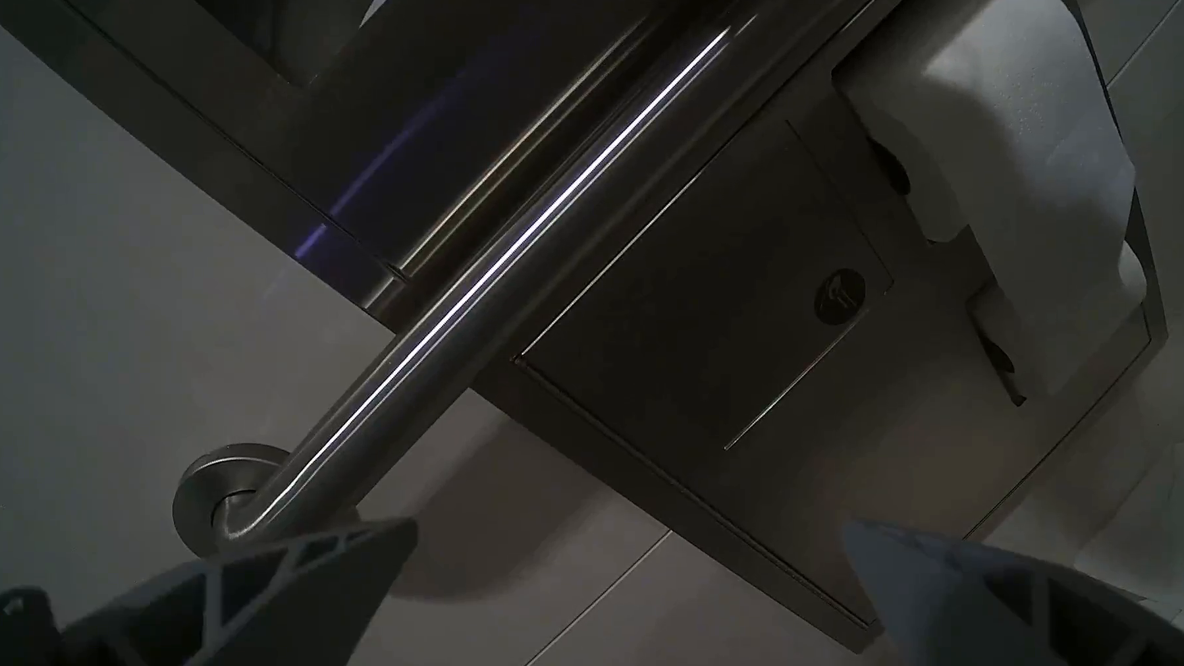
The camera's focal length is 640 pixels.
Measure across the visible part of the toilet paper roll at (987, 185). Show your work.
True span ≈ 12.7 cm
Endpoints: (920, 224), (1110, 115)
Span in pixels = √((1110 - 920)² + (224 - 115)²) = 219 px
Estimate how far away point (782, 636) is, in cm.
54.6
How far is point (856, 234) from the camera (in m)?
0.383
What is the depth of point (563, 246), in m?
0.262
